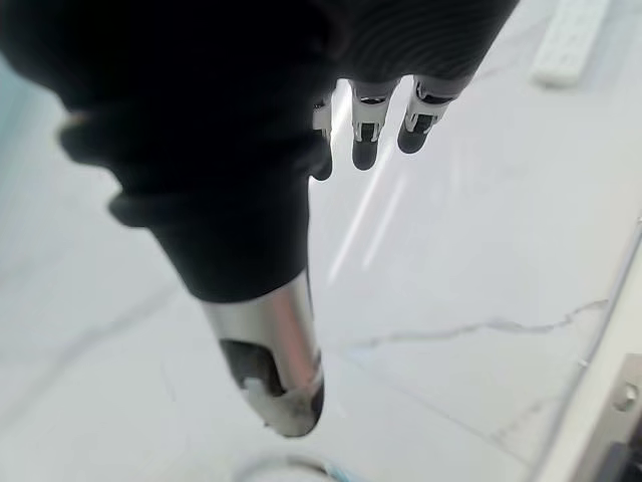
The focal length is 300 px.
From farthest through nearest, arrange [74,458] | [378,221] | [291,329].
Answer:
[74,458]
[378,221]
[291,329]

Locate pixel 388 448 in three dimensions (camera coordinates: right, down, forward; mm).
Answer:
(121, 306, 476)

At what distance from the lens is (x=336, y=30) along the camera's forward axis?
0.052 m

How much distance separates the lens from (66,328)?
771 millimetres

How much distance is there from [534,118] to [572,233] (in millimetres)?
197

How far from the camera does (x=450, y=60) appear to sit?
7.3 cm

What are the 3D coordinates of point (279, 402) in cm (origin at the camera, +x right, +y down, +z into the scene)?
(-0.8, 3.5, 7.2)

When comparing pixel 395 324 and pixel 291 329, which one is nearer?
pixel 291 329

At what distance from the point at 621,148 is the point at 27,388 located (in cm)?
136.7

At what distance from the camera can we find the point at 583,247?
1.428 feet

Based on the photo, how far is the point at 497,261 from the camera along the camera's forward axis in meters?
0.472

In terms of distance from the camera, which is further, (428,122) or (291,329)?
(428,122)

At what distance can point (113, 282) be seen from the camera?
72.1cm

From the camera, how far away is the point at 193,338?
2.026ft

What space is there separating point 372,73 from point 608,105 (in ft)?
2.015

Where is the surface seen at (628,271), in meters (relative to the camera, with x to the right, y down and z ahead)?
(0.429, 0.026, 0.404)

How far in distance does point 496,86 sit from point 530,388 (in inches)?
19.24

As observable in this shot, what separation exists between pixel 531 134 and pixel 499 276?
9.41 inches

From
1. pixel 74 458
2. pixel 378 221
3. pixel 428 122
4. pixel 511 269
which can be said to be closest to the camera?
pixel 428 122

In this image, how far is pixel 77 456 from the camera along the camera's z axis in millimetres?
686

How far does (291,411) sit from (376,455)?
50.6 cm

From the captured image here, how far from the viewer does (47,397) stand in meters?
0.765
